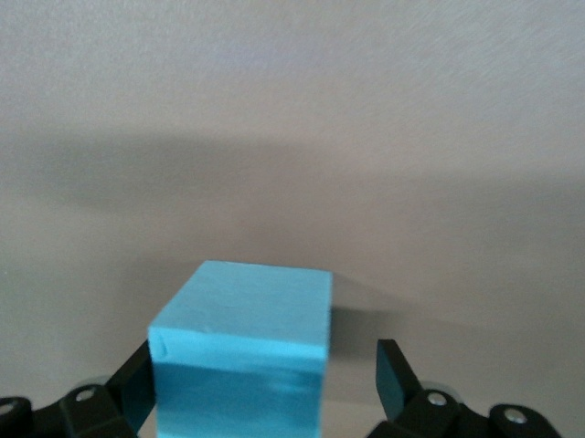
<question>Would you say the cyan block at x=247, y=311 sits under 27cm away from the camera? Answer yes or no.</question>
<answer>Yes.</answer>
<question>Tell me the distance from the camera to pixel x=226, y=78. Answer in a sentence.</question>
<answer>It's roughly 14.2cm from the lens.</answer>
<question>Given 27cm, is pixel x=399, y=23 nearer the camera than that? Answer yes or no.</question>
<answer>Yes.</answer>
